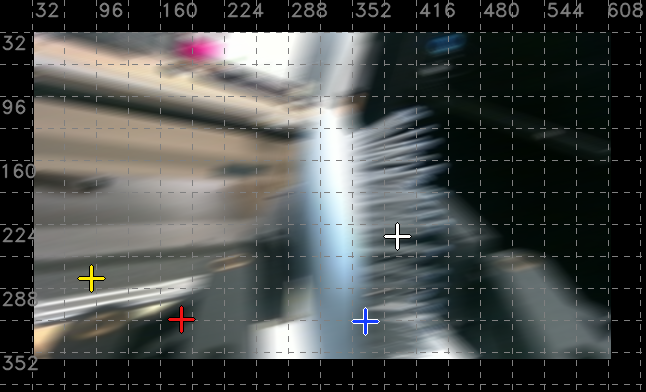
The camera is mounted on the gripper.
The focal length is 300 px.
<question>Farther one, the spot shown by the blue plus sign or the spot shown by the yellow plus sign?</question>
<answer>The spot shown by the yellow plus sign.</answer>
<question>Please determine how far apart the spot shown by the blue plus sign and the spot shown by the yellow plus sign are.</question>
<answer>136.0 cm.</answer>
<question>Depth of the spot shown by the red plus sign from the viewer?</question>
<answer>6.9 cm.</answer>
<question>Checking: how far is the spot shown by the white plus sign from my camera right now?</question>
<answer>8.7 cm.</answer>
